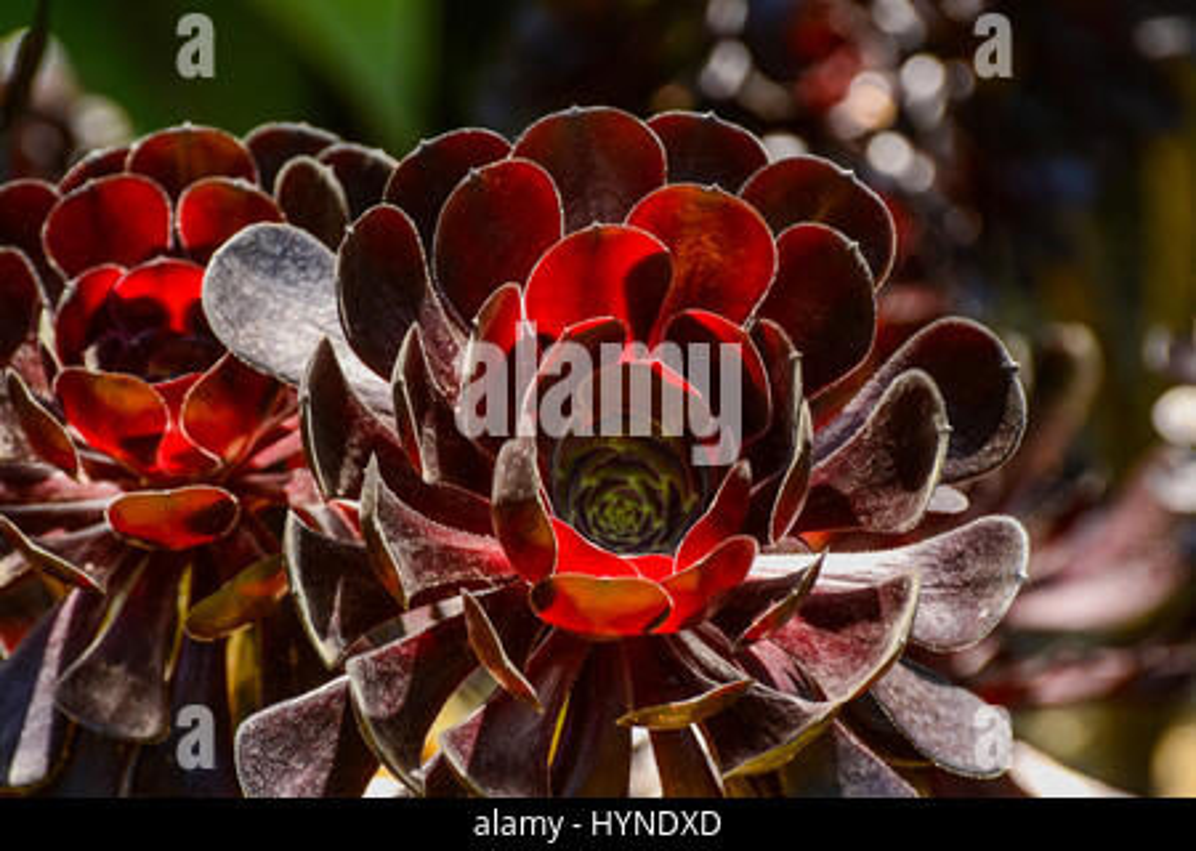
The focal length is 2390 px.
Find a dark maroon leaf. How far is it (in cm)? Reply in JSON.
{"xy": [960, 389], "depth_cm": 52.9}
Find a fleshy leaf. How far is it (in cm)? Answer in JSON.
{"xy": [952, 578], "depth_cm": 50.9}
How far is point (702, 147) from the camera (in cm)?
54.9
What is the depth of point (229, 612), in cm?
52.0
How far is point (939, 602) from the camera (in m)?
0.507
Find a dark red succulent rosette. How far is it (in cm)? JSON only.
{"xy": [620, 514], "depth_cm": 52.4}
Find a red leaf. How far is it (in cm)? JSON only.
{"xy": [495, 232], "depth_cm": 51.8}
